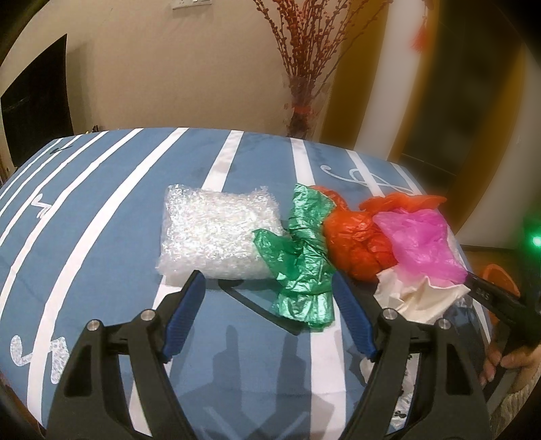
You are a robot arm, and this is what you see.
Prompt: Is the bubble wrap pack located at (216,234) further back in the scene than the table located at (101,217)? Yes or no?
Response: no

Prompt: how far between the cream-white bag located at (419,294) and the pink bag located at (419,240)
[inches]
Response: 1.7 inches

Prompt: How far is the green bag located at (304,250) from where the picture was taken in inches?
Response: 7.2 inches

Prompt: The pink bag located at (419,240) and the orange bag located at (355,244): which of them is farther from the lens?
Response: the orange bag

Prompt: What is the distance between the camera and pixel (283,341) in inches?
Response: 5.7 inches

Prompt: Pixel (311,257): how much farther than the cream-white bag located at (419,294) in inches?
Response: 2.6 inches

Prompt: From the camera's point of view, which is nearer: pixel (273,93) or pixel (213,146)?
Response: pixel (213,146)

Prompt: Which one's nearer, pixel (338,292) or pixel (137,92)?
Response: pixel (338,292)

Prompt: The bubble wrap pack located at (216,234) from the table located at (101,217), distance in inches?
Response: 6.8 inches

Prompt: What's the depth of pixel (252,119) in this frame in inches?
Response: 31.1 inches

